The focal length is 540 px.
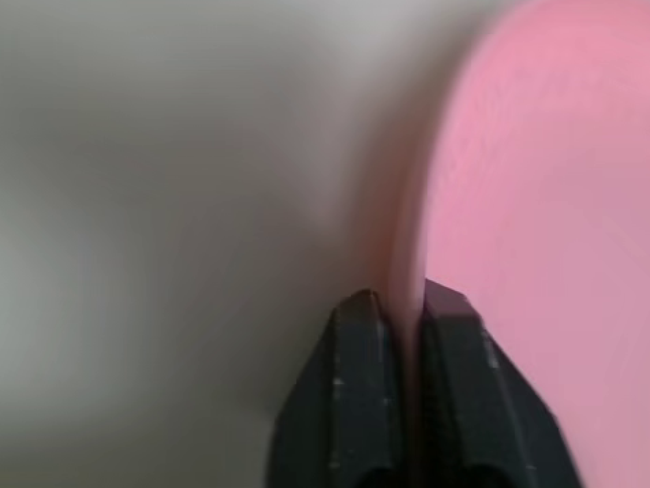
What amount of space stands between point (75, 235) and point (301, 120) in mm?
49

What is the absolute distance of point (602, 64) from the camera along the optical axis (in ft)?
0.510

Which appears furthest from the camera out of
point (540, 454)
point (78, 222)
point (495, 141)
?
point (495, 141)

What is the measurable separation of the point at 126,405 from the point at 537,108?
11.7 cm

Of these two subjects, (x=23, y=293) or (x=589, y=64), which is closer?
(x=23, y=293)

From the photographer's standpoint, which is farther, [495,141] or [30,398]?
[495,141]

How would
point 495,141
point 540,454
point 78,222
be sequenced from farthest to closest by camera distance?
point 495,141
point 78,222
point 540,454

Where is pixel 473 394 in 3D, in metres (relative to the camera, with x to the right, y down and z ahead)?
(0.018, 0.018, 0.064)

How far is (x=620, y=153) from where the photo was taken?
6.34 inches

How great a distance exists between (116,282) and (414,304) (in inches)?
1.86

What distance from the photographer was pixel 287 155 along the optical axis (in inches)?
4.22

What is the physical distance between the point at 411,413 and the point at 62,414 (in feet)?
0.166

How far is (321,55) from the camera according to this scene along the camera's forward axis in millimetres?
119

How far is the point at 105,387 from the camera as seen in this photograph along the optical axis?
81 millimetres

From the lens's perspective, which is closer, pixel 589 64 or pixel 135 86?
pixel 135 86

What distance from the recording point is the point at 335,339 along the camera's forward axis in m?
0.071

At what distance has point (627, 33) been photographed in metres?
0.159

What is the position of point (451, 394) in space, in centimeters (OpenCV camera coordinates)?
(1.5, 1.8, 6.4)

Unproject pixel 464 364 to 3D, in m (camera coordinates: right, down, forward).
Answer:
(0.018, 0.015, 0.067)

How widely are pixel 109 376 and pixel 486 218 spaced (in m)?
0.082

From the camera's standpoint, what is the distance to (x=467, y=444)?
59mm

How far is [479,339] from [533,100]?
0.088 metres

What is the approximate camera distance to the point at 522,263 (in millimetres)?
123
